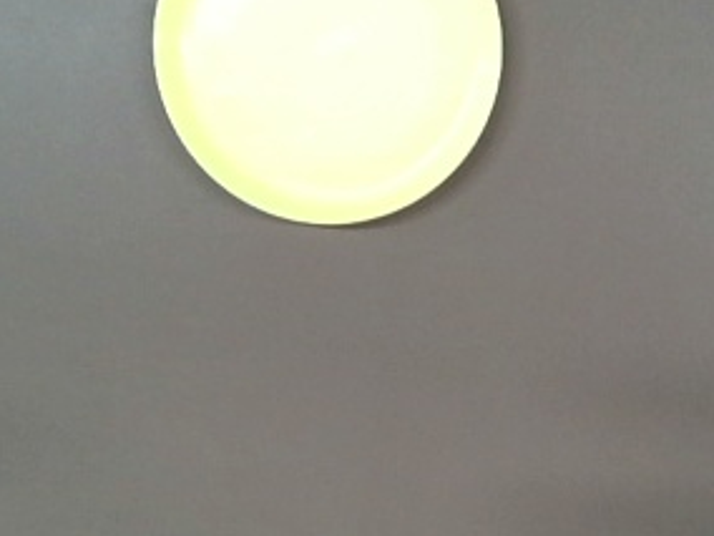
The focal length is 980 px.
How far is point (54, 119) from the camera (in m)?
0.542
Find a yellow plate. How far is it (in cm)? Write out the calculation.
Position in the image: (328, 39)
Endpoints: (154, 45), (501, 45)
Size in pixels = 501 − 154 = 347 px
Real size ≈ 18.6 cm
Distance from the camera = focal length × real size / size in pixels = 980 × 18.6 / 347 = 52.5 cm
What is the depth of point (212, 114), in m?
0.536
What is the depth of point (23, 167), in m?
0.546
